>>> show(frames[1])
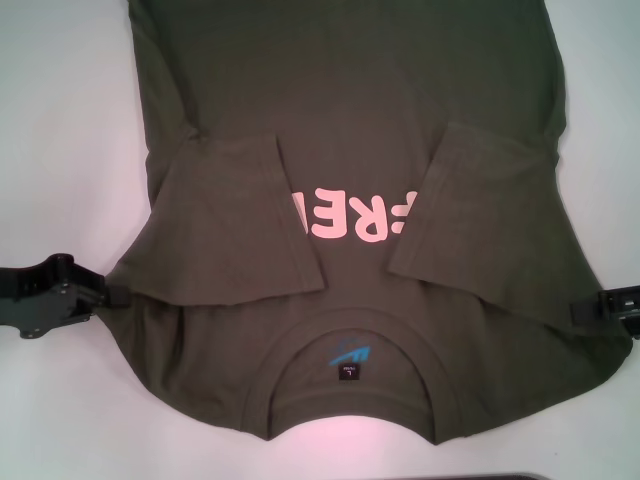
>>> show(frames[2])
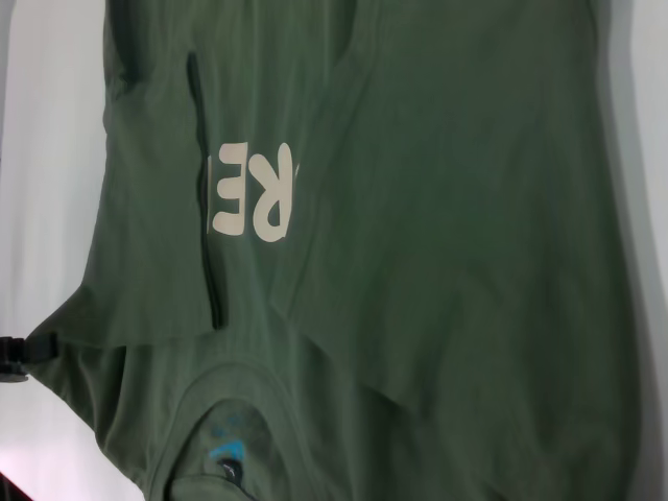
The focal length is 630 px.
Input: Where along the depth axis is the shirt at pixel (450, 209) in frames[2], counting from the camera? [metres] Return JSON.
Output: {"estimate_m": 0.237}
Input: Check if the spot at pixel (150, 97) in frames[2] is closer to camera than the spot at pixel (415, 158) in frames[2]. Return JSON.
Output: {"estimate": false}
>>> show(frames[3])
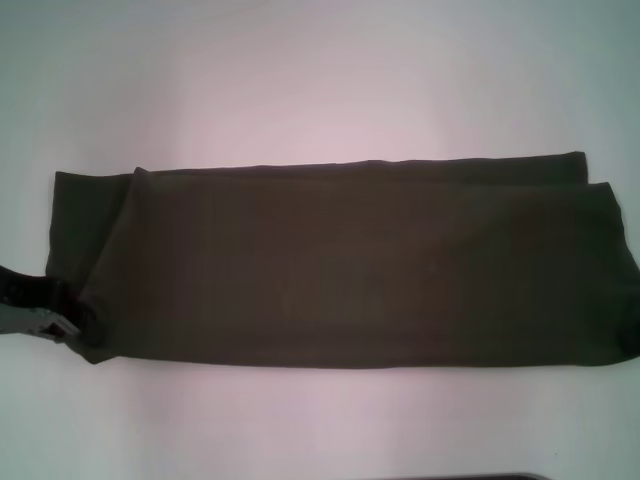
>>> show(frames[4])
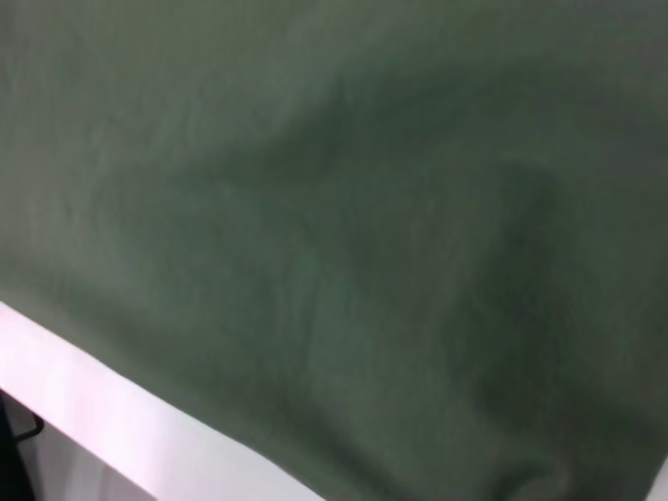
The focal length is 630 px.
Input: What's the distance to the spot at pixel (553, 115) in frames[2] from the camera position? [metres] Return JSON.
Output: {"estimate_m": 0.208}
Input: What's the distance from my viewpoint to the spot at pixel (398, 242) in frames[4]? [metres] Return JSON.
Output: {"estimate_m": 0.241}
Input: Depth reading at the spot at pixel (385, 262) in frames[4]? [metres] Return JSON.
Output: {"estimate_m": 0.244}
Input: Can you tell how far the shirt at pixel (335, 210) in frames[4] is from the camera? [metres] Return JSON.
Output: {"estimate_m": 0.259}
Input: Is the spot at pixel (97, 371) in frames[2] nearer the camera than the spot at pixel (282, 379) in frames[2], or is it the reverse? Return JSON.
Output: {"estimate": "spot at pixel (282, 379) in frames[2]"}
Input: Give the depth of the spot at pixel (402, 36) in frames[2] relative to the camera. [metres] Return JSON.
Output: {"estimate_m": 0.259}
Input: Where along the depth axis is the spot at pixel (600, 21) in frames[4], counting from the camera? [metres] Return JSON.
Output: {"estimate_m": 0.200}
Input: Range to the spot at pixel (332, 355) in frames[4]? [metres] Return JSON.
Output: {"estimate_m": 0.256}
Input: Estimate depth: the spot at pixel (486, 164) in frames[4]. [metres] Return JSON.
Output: {"estimate_m": 0.224}
